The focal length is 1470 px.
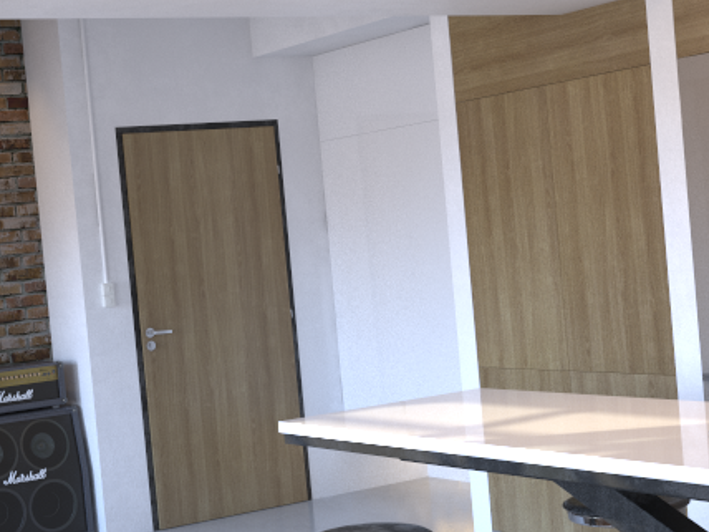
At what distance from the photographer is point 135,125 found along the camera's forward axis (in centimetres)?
764

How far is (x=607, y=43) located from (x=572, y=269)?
902 mm

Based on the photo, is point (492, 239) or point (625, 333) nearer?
point (625, 333)

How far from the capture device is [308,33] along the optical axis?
7630mm

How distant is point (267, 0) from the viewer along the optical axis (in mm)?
4802

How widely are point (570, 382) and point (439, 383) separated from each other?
5.31 feet

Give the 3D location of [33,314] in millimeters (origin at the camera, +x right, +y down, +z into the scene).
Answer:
(-1720, 257, 7765)

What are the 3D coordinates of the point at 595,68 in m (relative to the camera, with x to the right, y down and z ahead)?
(0.92, -0.76, 5.84)

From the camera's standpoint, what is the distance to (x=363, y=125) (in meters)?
7.98

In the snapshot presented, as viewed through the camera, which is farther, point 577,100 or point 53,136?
point 53,136

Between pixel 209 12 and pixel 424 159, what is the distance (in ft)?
9.27

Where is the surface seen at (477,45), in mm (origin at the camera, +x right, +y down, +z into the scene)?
(516, -936, 6368)

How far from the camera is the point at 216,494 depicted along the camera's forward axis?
784 centimetres

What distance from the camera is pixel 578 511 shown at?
4288mm

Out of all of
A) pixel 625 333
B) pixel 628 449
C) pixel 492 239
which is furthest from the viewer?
pixel 492 239

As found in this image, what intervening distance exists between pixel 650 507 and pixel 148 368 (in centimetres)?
415

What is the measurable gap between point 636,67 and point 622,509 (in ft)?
7.32

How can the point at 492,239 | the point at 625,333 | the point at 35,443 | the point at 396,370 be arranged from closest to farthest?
the point at 625,333 → the point at 492,239 → the point at 35,443 → the point at 396,370

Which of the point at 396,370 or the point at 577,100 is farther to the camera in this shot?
the point at 396,370

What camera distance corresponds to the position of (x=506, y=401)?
4.65 meters

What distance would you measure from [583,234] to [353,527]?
213 centimetres

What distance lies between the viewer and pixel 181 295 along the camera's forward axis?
7760mm

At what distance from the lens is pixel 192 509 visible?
7760 mm
